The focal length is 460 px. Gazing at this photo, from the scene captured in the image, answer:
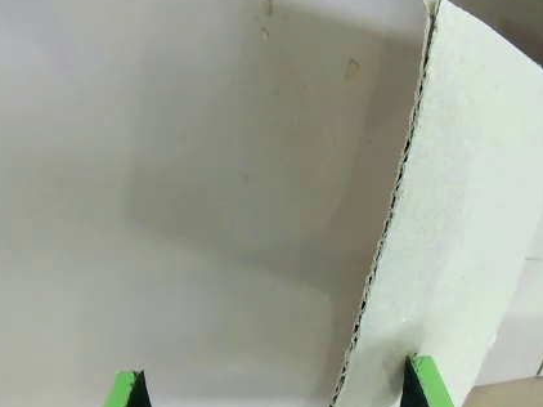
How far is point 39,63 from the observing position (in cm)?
20.5

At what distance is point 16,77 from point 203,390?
227mm

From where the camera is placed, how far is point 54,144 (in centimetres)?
22.0

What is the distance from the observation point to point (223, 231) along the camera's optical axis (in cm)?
26.1

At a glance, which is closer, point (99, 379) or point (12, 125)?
point (12, 125)

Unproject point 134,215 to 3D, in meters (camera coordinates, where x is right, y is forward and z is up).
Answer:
(-0.074, 0.244, -0.006)

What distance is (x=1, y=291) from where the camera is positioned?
0.767 feet

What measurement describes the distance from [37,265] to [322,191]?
0.554 ft

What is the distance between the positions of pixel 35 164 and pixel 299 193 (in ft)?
0.48

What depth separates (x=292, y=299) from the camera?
288mm

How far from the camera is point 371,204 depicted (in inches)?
11.12

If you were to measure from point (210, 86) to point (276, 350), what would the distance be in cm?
17.4

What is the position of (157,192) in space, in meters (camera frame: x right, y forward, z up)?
(-0.061, 0.243, 0.006)

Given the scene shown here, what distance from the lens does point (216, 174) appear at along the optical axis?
0.819 ft

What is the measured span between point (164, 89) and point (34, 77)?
0.07 meters

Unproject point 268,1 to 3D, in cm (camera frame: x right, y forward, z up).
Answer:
(-0.1, 22.8, 10.5)

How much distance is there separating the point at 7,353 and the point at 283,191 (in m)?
0.20

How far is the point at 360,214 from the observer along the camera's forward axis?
28.3 centimetres

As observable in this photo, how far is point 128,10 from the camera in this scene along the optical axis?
0.690ft

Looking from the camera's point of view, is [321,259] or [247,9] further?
[321,259]
